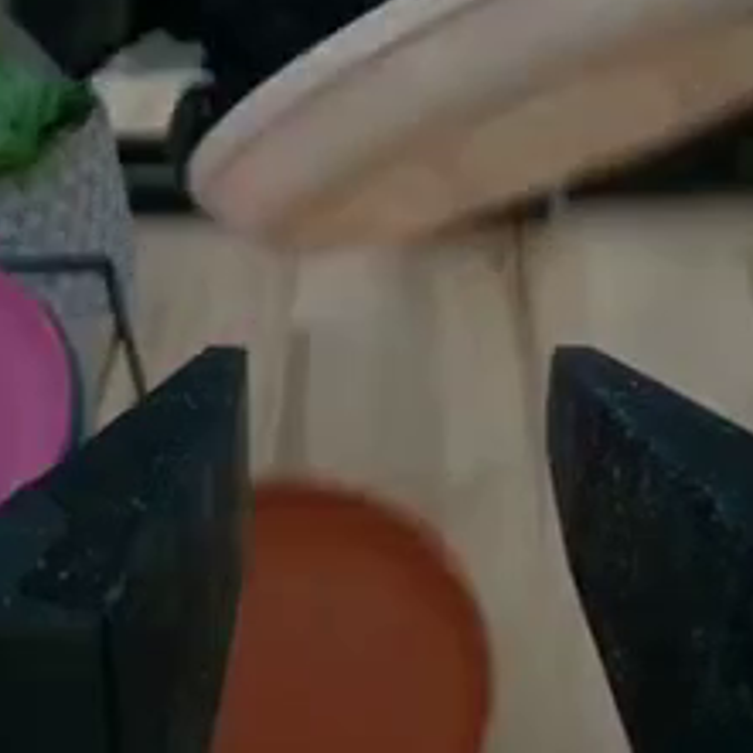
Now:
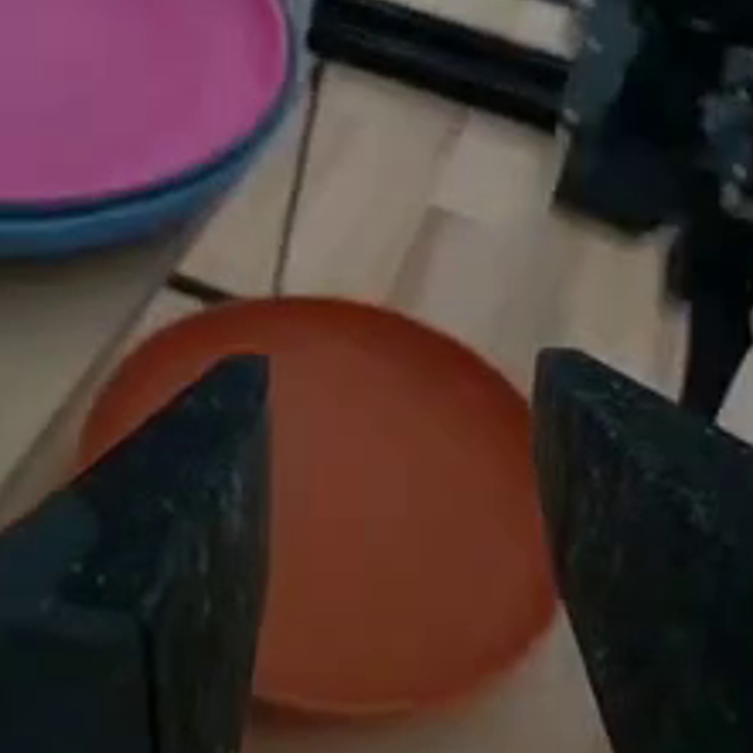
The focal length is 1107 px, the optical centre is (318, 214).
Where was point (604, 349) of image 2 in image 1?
[483, 422]
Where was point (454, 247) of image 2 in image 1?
[325, 371]
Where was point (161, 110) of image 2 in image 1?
out of view
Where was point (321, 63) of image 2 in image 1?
[160, 220]
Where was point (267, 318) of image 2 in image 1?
hidden
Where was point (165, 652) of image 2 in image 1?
on the gripper
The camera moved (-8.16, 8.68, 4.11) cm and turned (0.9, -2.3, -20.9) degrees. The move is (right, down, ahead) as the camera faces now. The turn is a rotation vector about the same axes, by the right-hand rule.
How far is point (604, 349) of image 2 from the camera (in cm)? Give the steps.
In image 1: (483, 422)
Lens distortion: small
Without the rotation = (483, 422) rotated by (-0.9, 2.3, 20.9) degrees = (439, 495)
Parallax in x = 439 - 604 = -165 px
Pixels from centre = 439 - 318 = 121 px
Depth = (focal length · move right - pixels from centre · move ahead) / parallax = (1107 · (-8.16) - 121 · 4.11) / (-165) = (-9033.12 - 497.31) / (-165) = -9530.43 / (-165) = 57.8 cm
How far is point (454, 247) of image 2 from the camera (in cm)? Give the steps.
In image 1: (325, 371)
Lens distortion: small
Without the rotation = (325, 371) rotated by (-0.9, 2.3, 20.9) degrees = (309, 389)
Parallax in x = 309 - 454 = -145 px
Pixels from centre = 309 - 318 = -9 px
Depth = (focal length · move right - pixels from centre · move ahead) / parallax = (1107 · (-8.16) - (-9) · 4.11) / (-145) = (-9033.12 - (-36.99)) / (-145) = -8996.13 / (-145) = 62.0 cm
